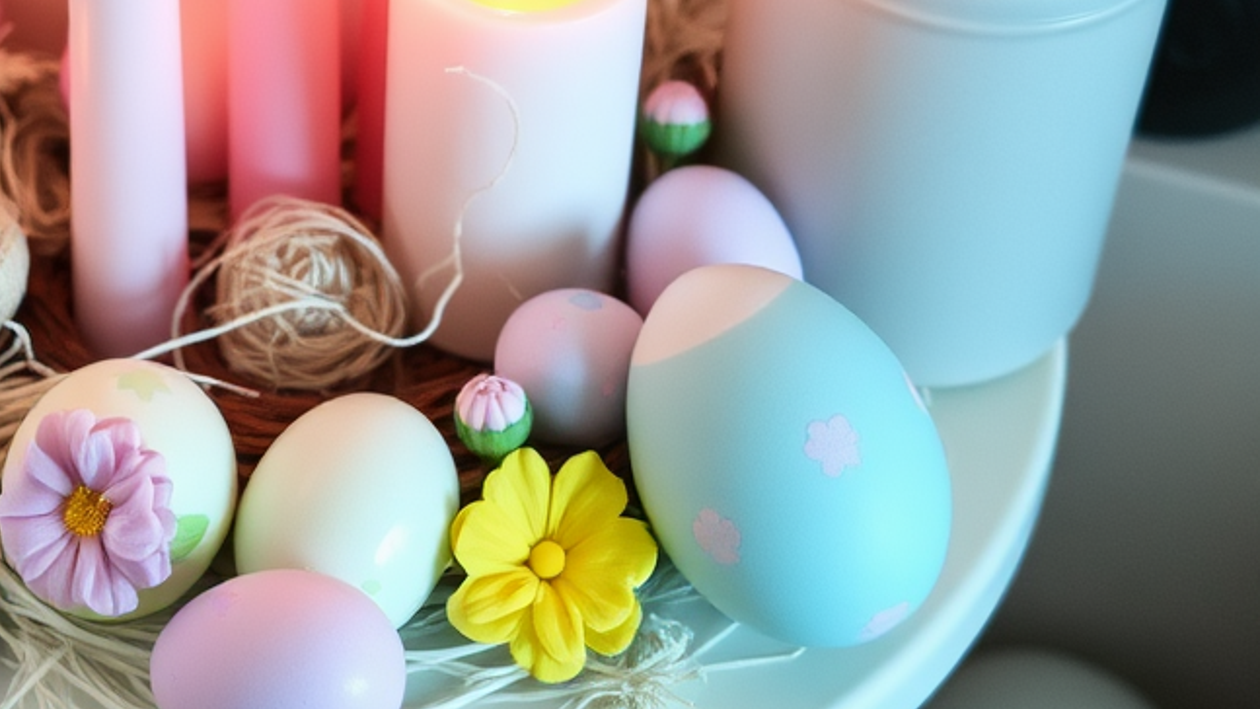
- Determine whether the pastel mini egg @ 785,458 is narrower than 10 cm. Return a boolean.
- True
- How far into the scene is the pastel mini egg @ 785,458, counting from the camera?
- 57.1 cm.
